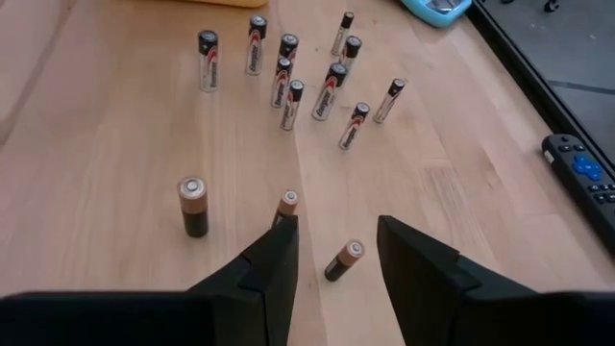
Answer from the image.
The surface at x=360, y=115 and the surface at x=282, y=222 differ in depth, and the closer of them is the surface at x=282, y=222.
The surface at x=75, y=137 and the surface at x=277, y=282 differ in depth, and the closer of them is the surface at x=277, y=282.
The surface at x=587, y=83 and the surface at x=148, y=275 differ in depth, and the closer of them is the surface at x=148, y=275.
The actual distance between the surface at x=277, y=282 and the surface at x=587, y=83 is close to 318.6 cm.
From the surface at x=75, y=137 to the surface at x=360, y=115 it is 19.2 cm.
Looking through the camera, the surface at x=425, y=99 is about 32.1 cm away.
